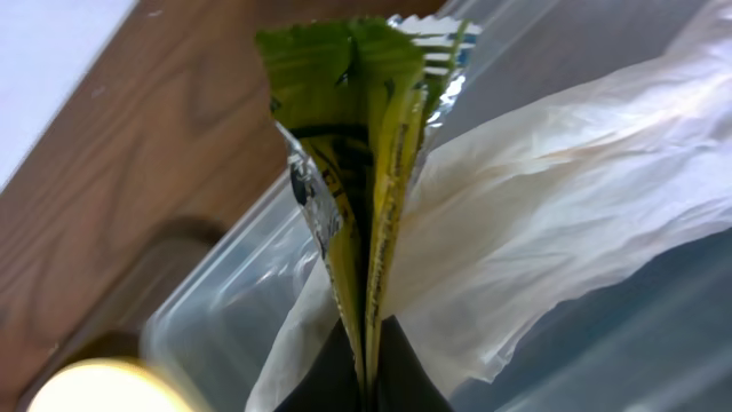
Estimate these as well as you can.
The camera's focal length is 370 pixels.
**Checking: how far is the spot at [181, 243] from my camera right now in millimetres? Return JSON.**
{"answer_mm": 268}

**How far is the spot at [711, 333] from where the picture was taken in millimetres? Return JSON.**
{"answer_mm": 201}

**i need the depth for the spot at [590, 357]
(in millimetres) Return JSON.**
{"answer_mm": 217}

